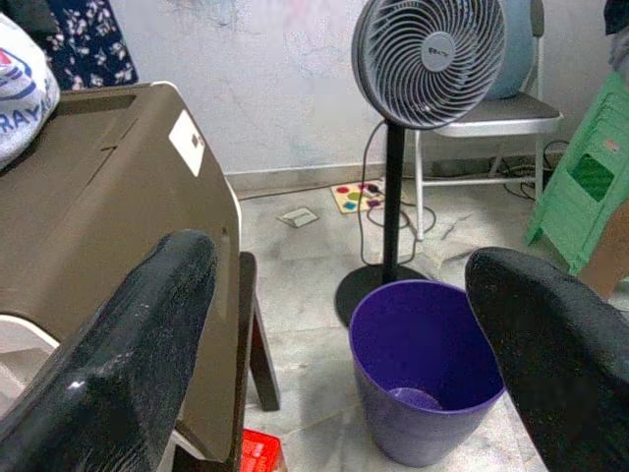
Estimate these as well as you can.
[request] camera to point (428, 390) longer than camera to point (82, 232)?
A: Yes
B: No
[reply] A: Yes
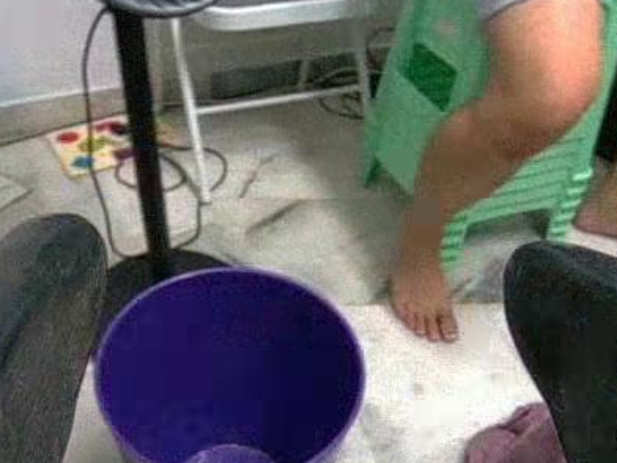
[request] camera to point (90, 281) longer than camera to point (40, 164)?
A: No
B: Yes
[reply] A: No
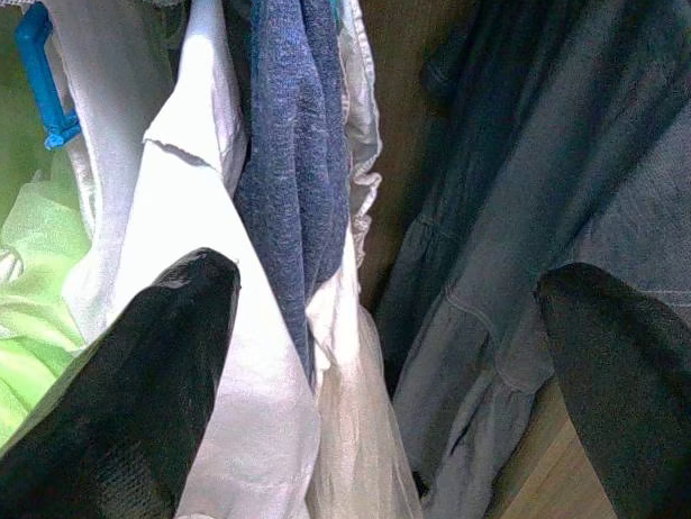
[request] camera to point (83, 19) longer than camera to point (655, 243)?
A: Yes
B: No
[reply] B: No
